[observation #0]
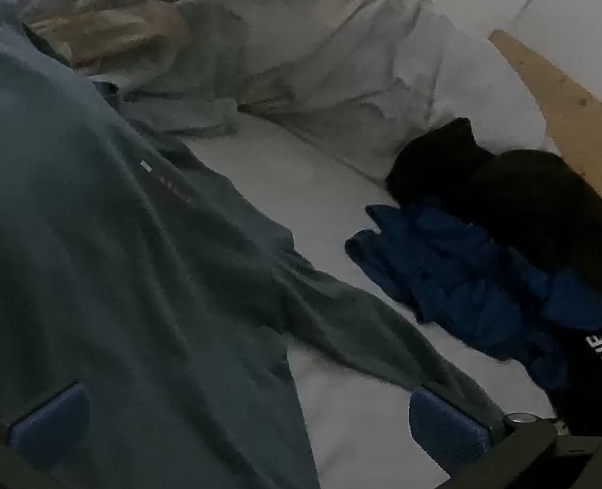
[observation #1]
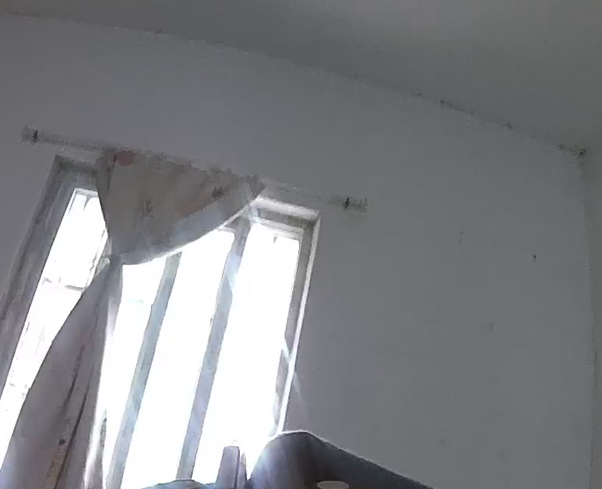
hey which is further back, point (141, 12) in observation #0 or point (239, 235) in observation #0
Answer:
The farther one is point (141, 12) in observation #0.
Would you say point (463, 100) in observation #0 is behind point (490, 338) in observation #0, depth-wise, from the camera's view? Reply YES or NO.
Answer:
YES
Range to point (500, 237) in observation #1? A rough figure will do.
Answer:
It's 1949 mm away.
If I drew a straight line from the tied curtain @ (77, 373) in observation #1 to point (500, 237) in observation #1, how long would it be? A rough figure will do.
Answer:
~1432 mm
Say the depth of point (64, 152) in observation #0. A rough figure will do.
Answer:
293 mm.
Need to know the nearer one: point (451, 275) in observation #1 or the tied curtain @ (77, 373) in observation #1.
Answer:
The tied curtain @ (77, 373) in observation #1 is closer.
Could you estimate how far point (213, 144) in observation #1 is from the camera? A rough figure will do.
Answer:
Approximately 1906 mm.
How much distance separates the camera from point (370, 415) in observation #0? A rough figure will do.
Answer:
Roughly 413 mm.
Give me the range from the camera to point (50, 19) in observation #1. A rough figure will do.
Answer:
The depth is 2066 mm.
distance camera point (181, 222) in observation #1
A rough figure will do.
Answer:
Around 1699 mm.
